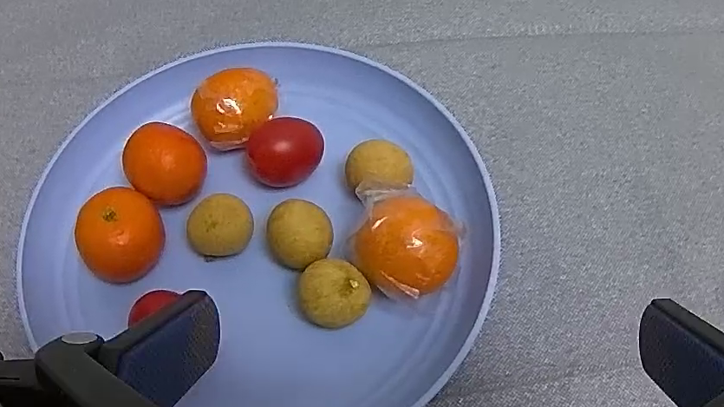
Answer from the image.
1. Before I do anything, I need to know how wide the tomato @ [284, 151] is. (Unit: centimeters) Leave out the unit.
3.4
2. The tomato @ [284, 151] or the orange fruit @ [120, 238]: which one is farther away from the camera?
tomato
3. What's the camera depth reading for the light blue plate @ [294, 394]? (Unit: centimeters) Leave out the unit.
22.7
